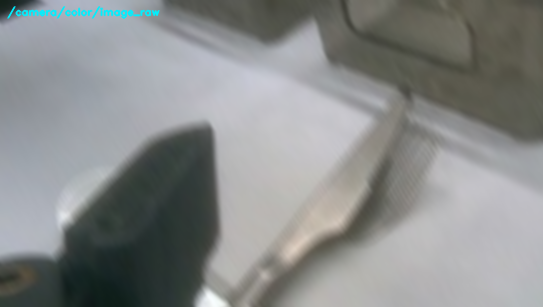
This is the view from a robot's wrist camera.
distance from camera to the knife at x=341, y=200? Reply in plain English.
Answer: 9 inches, roughly.
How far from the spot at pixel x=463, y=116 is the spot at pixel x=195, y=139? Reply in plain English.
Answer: Around 8 inches.
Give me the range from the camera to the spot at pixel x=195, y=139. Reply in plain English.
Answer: It's about 4 inches away.
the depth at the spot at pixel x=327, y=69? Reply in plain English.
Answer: Estimated at 13 inches.
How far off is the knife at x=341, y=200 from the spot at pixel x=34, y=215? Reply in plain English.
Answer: 7 inches or so.
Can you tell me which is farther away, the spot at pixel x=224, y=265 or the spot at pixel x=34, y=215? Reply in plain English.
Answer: The spot at pixel x=34, y=215 lies farther out.
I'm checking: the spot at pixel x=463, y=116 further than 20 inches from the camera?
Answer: No
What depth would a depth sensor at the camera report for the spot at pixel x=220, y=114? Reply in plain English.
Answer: It's 13 inches away.
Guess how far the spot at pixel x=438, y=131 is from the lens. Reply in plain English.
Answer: It's 11 inches away.
